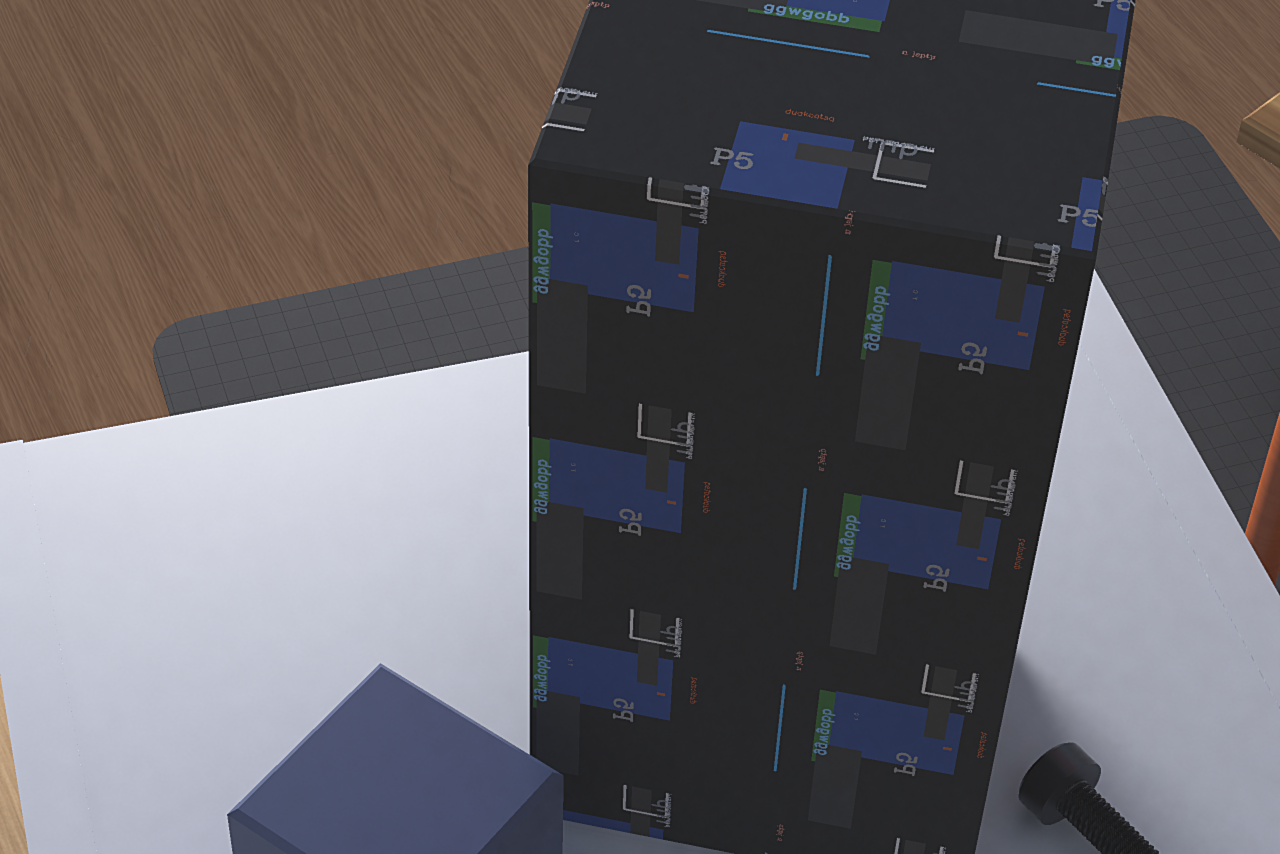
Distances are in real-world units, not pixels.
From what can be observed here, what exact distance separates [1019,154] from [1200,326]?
1.630 feet

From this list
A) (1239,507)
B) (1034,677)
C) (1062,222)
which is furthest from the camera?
(1239,507)

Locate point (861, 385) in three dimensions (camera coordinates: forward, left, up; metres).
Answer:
(0.417, -0.034, 0.006)

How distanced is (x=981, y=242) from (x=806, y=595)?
0.282 feet

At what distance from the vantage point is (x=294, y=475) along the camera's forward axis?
0.575 metres

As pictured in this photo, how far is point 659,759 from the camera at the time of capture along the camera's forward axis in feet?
1.628

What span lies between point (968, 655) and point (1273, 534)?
0.214 metres

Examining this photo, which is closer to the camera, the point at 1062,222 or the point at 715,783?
the point at 1062,222

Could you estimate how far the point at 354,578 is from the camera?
0.556 meters

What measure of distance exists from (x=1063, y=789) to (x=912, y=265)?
0.151 m

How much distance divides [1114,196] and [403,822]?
52.0 cm

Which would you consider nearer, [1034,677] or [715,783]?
[715,783]

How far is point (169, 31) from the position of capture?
2.361 meters

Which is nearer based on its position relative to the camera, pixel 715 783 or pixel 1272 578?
pixel 715 783

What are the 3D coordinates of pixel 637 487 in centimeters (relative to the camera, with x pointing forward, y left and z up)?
(44.5, 0.0, -1.0)

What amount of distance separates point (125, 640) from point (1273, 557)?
0.275m

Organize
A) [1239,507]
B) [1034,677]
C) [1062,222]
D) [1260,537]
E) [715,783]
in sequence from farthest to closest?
[1239,507] > [1260,537] > [1034,677] > [715,783] > [1062,222]

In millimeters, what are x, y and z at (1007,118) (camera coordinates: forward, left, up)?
(408, -54, 46)

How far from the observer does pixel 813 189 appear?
396 millimetres

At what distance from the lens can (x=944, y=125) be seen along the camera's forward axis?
407mm

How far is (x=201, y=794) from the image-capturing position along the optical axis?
519 mm

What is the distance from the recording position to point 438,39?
236.3cm

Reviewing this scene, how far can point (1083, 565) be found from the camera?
1.851 feet
